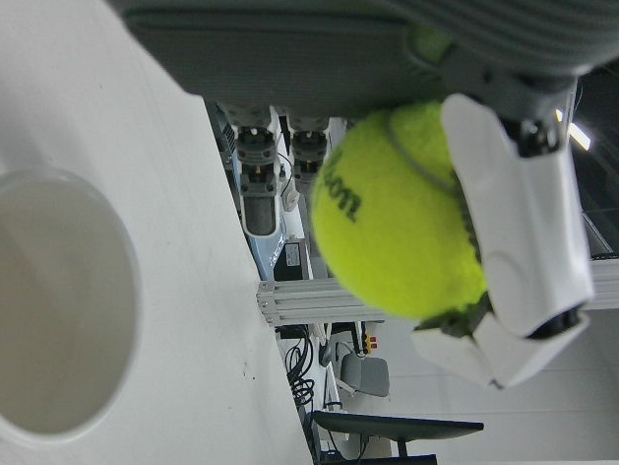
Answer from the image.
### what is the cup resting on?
a white tabletop

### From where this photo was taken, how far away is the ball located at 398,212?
The ball located at 398,212 has a depth from the camera of 10.3cm.

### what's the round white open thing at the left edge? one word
Cup

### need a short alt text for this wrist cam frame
A robot hand holds a tennis ball near a white cup in a lab.

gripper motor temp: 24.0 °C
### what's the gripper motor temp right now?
The gripper motor is at 24.0 °C.

